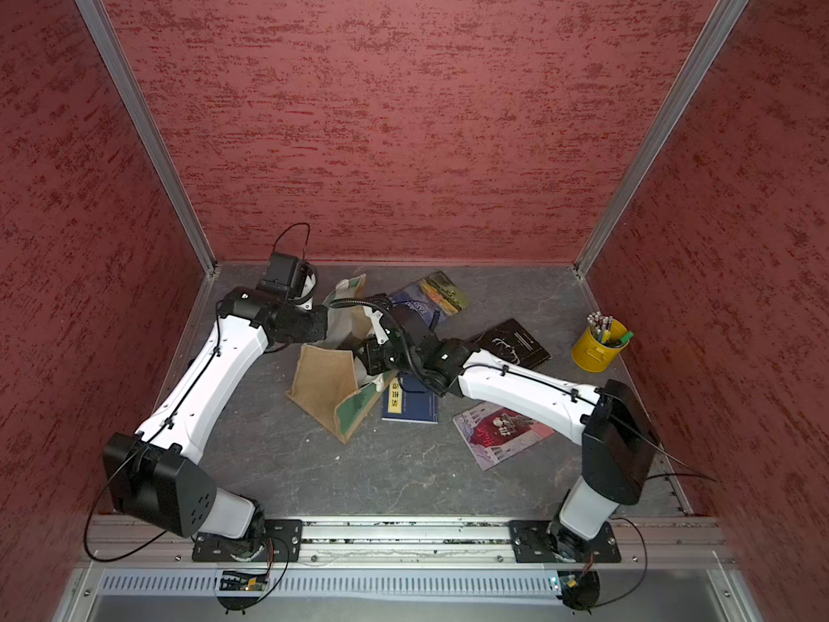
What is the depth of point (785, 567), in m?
0.649
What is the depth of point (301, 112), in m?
0.889
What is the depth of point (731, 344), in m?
0.748
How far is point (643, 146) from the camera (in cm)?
94.3
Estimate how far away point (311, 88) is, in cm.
84.7
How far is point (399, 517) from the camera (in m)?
0.790
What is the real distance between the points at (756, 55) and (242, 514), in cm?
119.2
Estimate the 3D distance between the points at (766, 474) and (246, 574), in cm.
95.4
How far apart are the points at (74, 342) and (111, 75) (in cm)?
55.3
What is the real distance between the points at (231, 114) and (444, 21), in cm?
50.2
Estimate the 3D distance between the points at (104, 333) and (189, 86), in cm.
55.8
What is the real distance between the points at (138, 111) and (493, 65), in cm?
78.1
